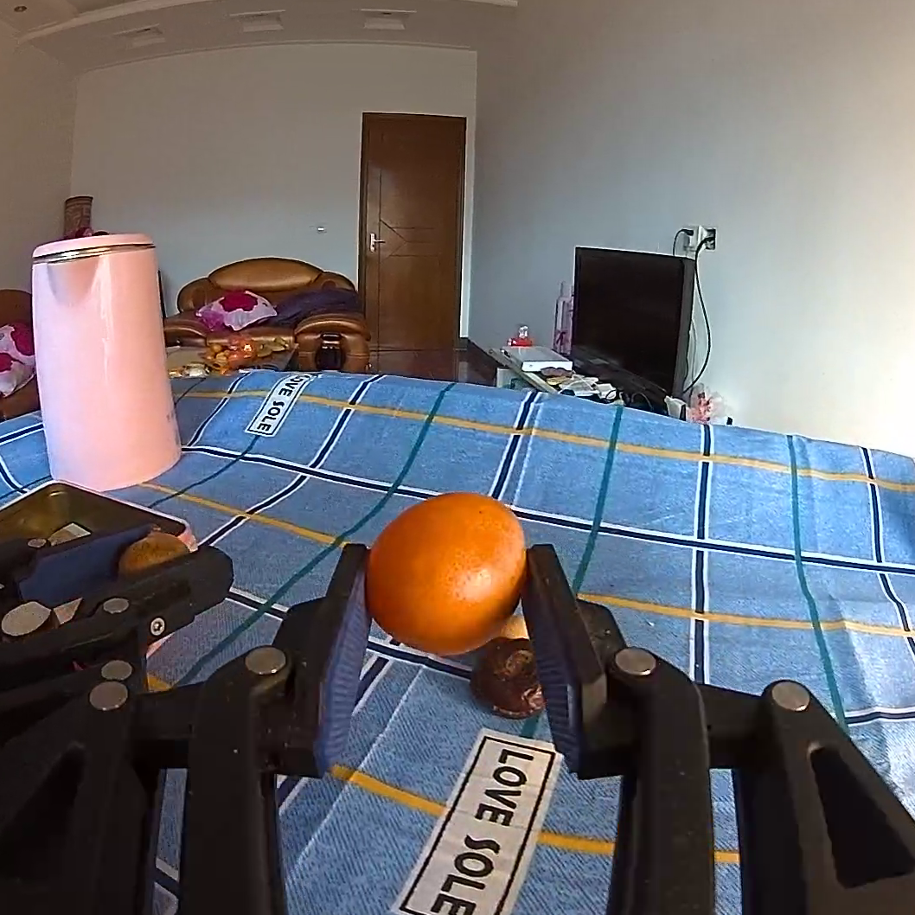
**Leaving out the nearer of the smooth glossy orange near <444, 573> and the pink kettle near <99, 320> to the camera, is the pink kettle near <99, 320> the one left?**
yes

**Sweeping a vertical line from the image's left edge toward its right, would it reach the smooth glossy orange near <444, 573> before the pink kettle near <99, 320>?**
no

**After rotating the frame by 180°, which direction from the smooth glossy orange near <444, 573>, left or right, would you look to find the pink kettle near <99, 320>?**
right

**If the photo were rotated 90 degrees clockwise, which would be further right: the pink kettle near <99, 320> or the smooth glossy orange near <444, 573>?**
the pink kettle

